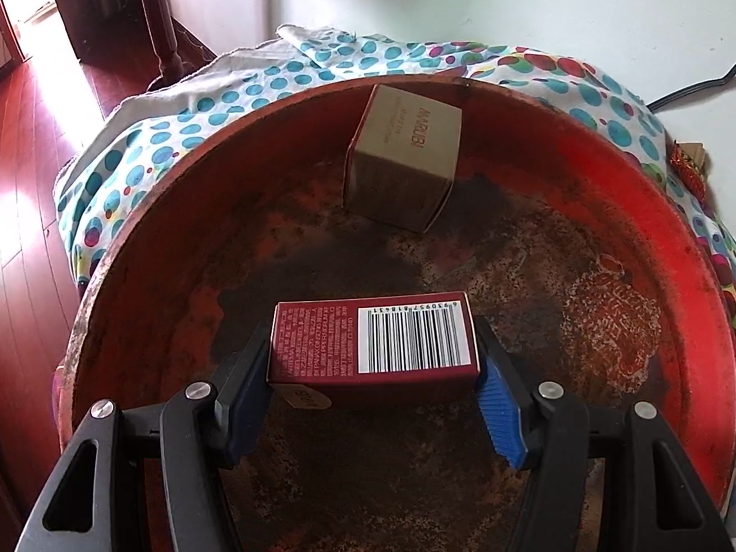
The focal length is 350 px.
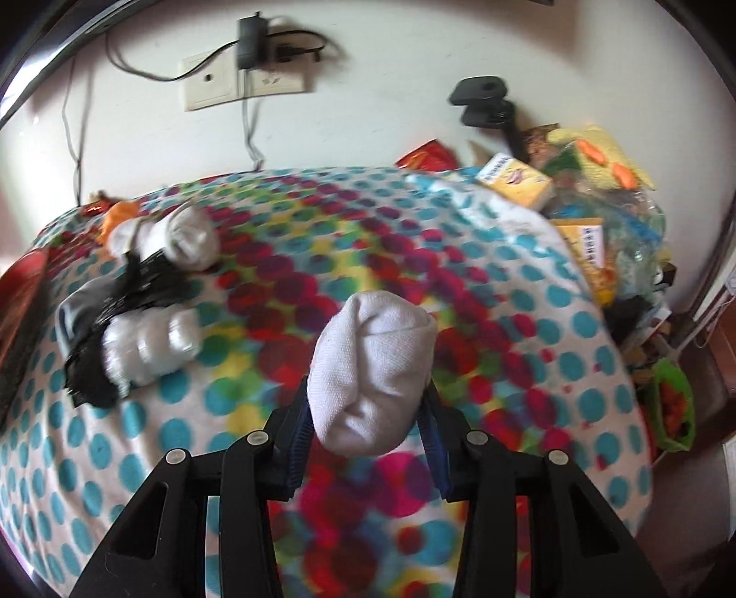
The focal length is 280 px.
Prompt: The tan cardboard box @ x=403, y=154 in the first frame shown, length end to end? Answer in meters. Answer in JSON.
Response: {"answer_m": 0.06}

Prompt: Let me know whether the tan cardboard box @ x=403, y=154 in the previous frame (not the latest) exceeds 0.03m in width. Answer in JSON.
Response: {"answer": true}

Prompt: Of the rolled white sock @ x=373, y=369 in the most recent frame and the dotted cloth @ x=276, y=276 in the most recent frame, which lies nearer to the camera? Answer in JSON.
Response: {"answer": "rolled white sock"}

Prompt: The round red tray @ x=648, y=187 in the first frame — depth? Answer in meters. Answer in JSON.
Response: {"answer_m": 0.17}

